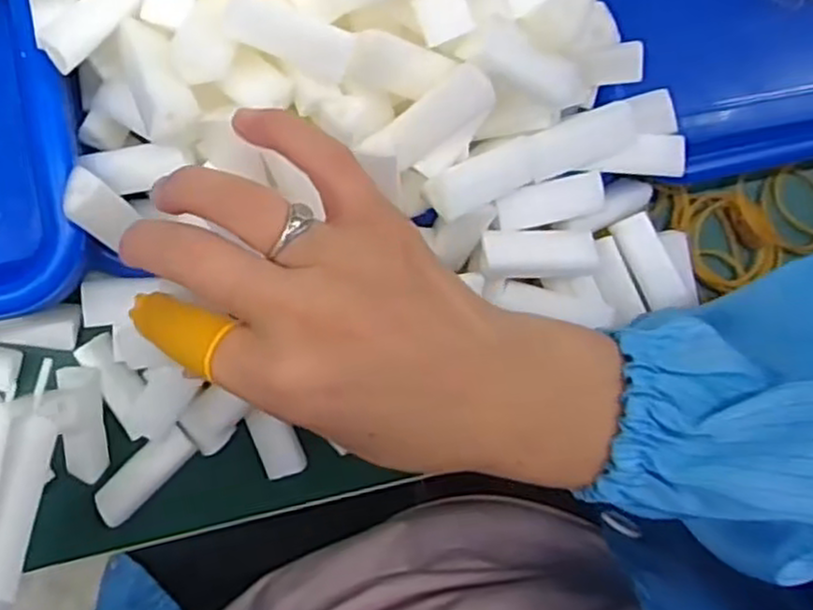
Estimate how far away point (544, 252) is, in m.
0.301
